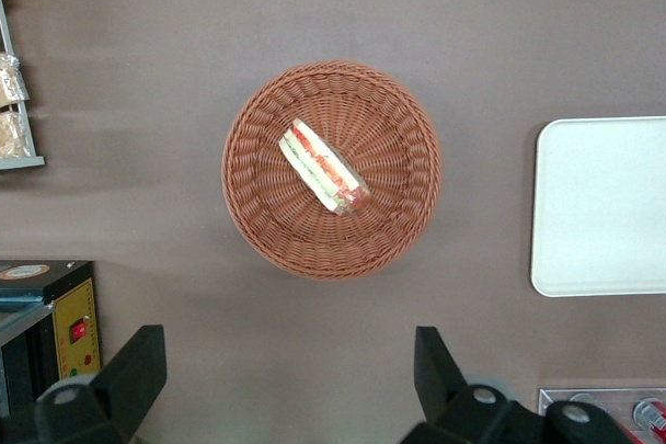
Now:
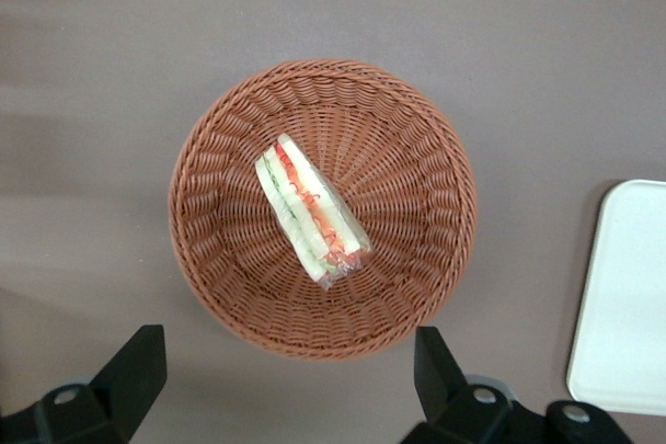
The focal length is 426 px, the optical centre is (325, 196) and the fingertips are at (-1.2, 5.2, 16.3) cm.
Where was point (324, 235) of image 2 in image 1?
[334, 181]
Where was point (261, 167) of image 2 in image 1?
[283, 144]
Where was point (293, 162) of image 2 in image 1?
[306, 137]
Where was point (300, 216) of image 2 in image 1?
[316, 171]
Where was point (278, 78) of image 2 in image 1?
[288, 79]
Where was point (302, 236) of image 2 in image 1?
[319, 184]
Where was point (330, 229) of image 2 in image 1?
[337, 176]
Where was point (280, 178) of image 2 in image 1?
[298, 149]
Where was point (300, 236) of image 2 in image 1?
[318, 184]
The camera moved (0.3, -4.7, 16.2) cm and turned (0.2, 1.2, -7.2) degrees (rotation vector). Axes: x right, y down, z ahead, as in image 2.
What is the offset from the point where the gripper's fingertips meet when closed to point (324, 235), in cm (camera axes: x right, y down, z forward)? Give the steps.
Same point in image 1: (334, 181)
Lens distortion: small
Without the rotation = (334, 181) rotated by (-0.2, -1.2, 7.2) degrees = (327, 183)
Disparity in y = 183 - 235 = -52 px
Pixels from centre = 183 - 196 = -13 px
Depth = (focal length * move down - pixels from centre * move ahead) / disparity = (426 * (-4.7) - (-13) * 16.2) / (-52) = (-2002.2 - (-210.6)) / (-52) = -1791.6 / (-52) = 34.5 cm
Right of the camera = (x - centre x) * depth / focal length = (324 - 325) * 34.5 / 426 = -0.1 cm
Down from the camera = (y - centre y) * depth / focal length = (235 - 196) * 34.5 / 426 = 3.2 cm
Offset = (right, down, depth) - fingertips = (-0.1, 3.2, 34.5) - (-1.2, 5.2, 16.3) = (1.1, -2.0, 18.2) cm
Between the fingers? no
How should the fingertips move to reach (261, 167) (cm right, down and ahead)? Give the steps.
Same point in image 1: (283, 144)
Lens distortion: small
Without the rotation = (283, 144) rotated by (-0.2, -1.2, 7.2) degrees = (281, 140)
Disparity in y = 140 - 167 = -27 px
Pixels from centre = 140 - 196 = -56 px
Depth = (focal length * move down - pixels from centre * move ahead) / disparity = (426 * (-4.7) - (-56) * 16.2) / (-27) = (-2002.2 - (-907.2)) / (-27) = -1095 / (-27) = 40.6 cm
Right of the camera = (x - centre x) * depth / focal length = (261 - 325) * 40.6 / 426 = -6.1 cm
Down from the camera = (y - centre y) * depth / focal length = (167 - 196) * 40.6 / 426 = -2.8 cm
Offset = (right, down, depth) - fingertips = (-6.1, -2.8, 40.6) - (-1.2, 5.2, 16.3) = (-4.9, -8.0, 24.3) cm
Between the fingers? no
